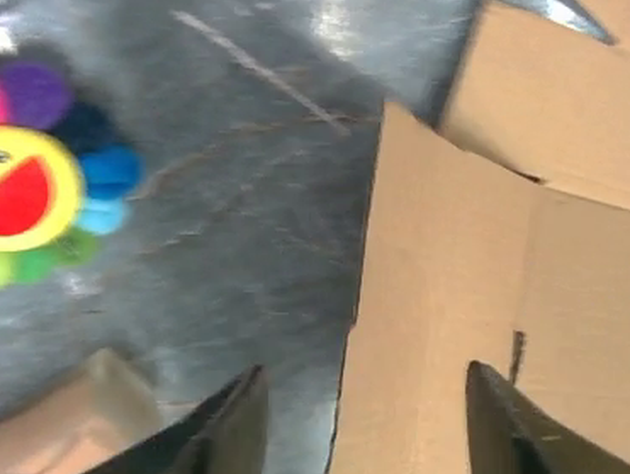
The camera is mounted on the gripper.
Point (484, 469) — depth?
It's about 11.4 cm away.

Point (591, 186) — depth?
It's about 27.9 cm away.

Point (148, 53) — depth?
It's about 21.1 cm away.

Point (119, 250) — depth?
It's about 23.7 cm away.

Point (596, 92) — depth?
It's about 25.9 cm away.

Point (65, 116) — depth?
It's about 20.3 cm away.

